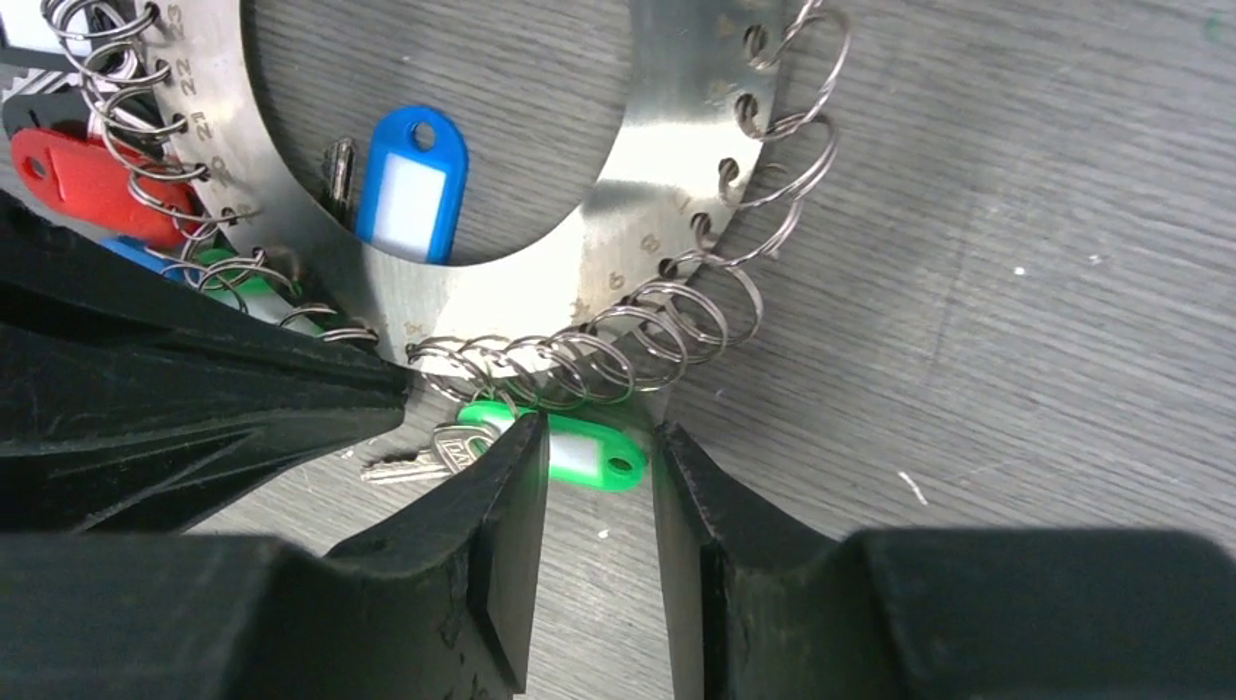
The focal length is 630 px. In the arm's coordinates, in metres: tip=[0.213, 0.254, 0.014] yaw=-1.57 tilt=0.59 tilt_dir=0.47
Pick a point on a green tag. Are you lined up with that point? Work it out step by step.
Green tag: at (591, 455)
Where the gripper would land: (597, 434)
Offset right in the image: about 0.001 m
Offset up in the image: about 0.000 m
Image right, in the arm's axes = (cos(yaw), sin(yaw)) = (cos(-1.57), sin(-1.57)) = (0.001, -1.000)
Image up, in the arm's axes = (-sin(yaw), cos(yaw)) = (1.000, 0.001)
Move = offset right * image right + offset up * image up = 0.001 * (0.001, -1.000) + 0.000 * (1.000, 0.001) = (0.000, -0.001) m
Target = tip + move = (0.213, 0.254) + (0.000, -0.001) = (0.213, 0.253) m
Length of the move = sqrt(0.000^2 + (-0.001)^2) = 0.001 m
Lined up (within 0.02 m)? 0.001 < 0.02, so yes
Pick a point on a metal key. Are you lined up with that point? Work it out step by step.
Metal key: at (423, 458)
Where the gripper would land: (597, 434)
Offset right in the image: about -0.051 m
Offset up in the image: about -0.017 m
Image right, in the arm's axes = (cos(yaw), sin(yaw)) = (cos(-1.57), sin(-1.57)) = (0.001, -1.000)
Image up, in the arm's axes = (-sin(yaw), cos(yaw)) = (1.000, 0.001)
Move = offset right * image right + offset up * image up = -0.051 * (0.001, -1.000) + (-0.017) * (1.000, 0.001) = (-0.017, 0.051) m
Target = tip + move = (0.213, 0.254) + (-0.017, 0.051) = (0.196, 0.305) m
Length of the move = sqrt((-0.017)^2 + 0.051^2) = 0.054 m
Lined up (within 0.02 m)? 0.054 >= 0.02, so no
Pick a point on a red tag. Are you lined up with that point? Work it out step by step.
Red tag: at (72, 181)
Where the gripper would land: (597, 434)
Offset right in the image: about -0.132 m
Offset up in the image: about 0.056 m
Image right, in the arm's axes = (cos(yaw), sin(yaw)) = (cos(-1.57), sin(-1.57)) = (0.001, -1.000)
Image up, in the arm's axes = (-sin(yaw), cos(yaw)) = (1.000, 0.001)
Move = offset right * image right + offset up * image up = -0.132 * (0.001, -1.000) + 0.056 * (1.000, 0.001) = (0.056, 0.132) m
Target = tip + move = (0.213, 0.254) + (0.056, 0.132) = (0.269, 0.386) m
Length of the move = sqrt(0.056^2 + 0.132^2) = 0.143 m
Lined up (within 0.02 m)? 0.143 >= 0.02, so no
